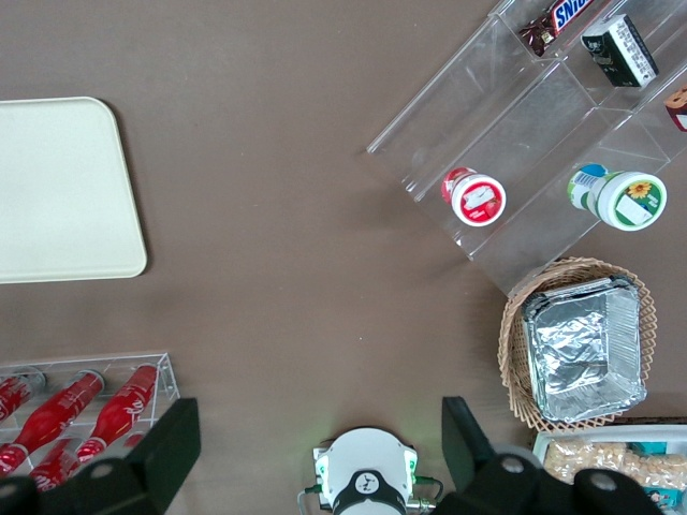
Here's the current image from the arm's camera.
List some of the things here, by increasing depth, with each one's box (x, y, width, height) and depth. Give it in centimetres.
1. white red container: [441, 167, 66, 60]; 43.1 cm
2. clear plastic display rack: [367, 0, 320, 295]; 57.1 cm
3. silver foil package: [522, 275, 124, 148]; 60.8 cm
4. wicker basket: [498, 258, 159, 173]; 65.8 cm

